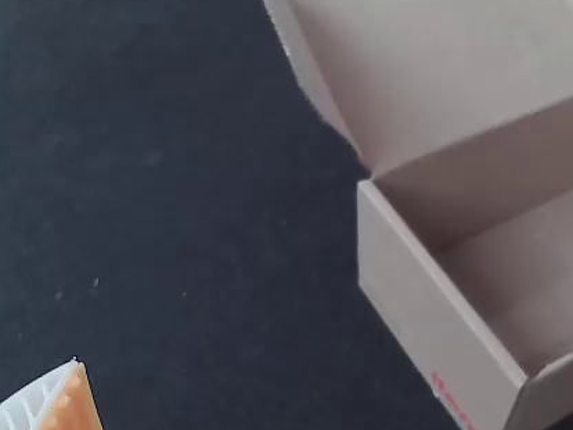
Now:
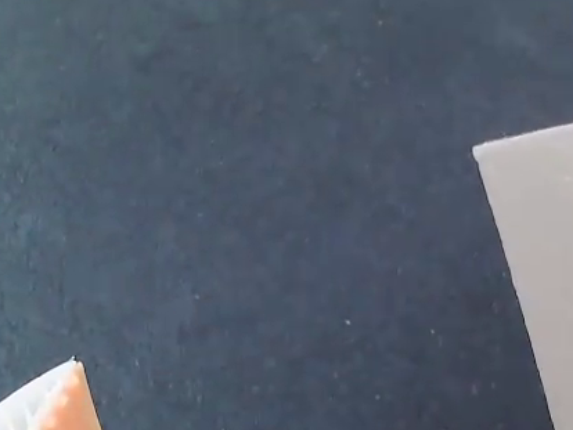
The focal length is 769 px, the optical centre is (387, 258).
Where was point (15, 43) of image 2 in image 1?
[32, 56]
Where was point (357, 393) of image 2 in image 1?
[259, 183]
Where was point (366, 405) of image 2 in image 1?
[265, 188]
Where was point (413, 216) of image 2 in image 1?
[287, 96]
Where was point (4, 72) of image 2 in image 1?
[27, 72]
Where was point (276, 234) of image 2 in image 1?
[205, 117]
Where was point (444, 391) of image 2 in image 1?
[314, 175]
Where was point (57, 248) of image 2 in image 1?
[72, 147]
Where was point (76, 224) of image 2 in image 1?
[83, 134]
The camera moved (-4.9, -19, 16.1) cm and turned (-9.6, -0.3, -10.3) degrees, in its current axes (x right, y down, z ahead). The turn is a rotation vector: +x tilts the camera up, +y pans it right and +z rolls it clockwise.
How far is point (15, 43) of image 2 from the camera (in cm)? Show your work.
Same point in image 1: (32, 56)
Lens distortion: too large to triangulate
Estimated depth ≈ 34.9 cm
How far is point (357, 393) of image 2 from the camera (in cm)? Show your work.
Same point in image 1: (259, 183)
Lens distortion: small
Corrected for the turn = (259, 183) rotated by (9.6, 0.3, 10.3) degrees = (287, 28)
Disparity in y = 28 - 393 = -365 px
Pixels from centre = 28 - 258 = -230 px
Depth = (focal length × move down - pixels from centre × move ahead) / disparity = (769 × (-19) - (-230) × 16.1) / (-365) = (-14611 - (-3703)) / (-365) = -10908 / (-365) = 29.9 cm
